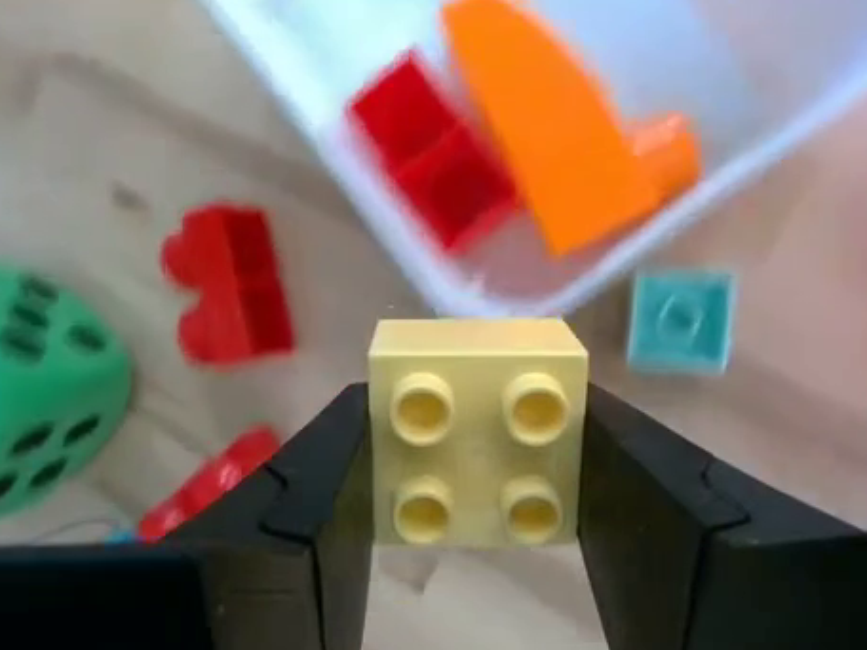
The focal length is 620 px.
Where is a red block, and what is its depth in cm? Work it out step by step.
Position in the image: (219, 255)
Opposite edges: (208, 205), (241, 359)
Span in the image = sqrt((241 - 208)^2 + (359 - 205)^2) = 157 px
True span: about 6.0 cm
Distance from the camera = focal length * true span / span in the image = 620 * 6.0 / 157 = 23.7 cm
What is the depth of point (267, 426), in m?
0.265
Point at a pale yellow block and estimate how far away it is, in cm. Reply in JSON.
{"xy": [476, 381], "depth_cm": 8.9}
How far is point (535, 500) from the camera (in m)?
0.092
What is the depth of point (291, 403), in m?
0.264
